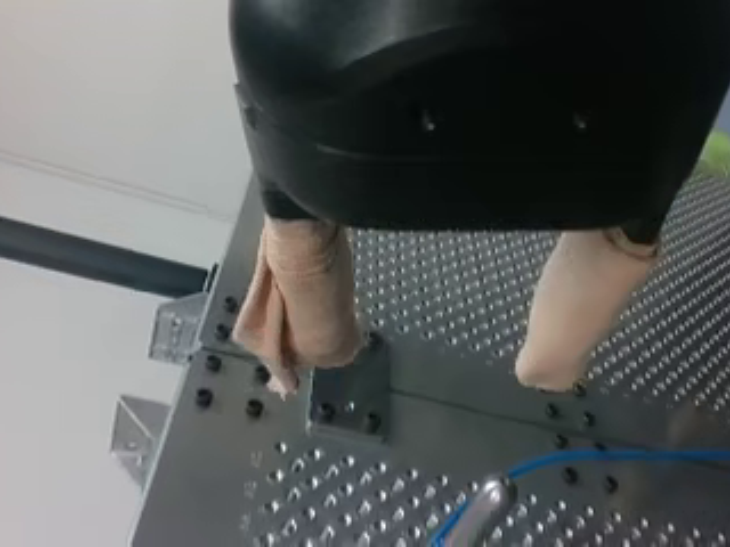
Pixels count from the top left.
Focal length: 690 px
The image puts the small bolted plate seen at (352, 404) at a depth of 17.2 inches.
Measured from the camera, the surface at (222, 513) is 14.1 inches away.
The distance between the lens and the surface at (197, 213) is 68.5 inches.
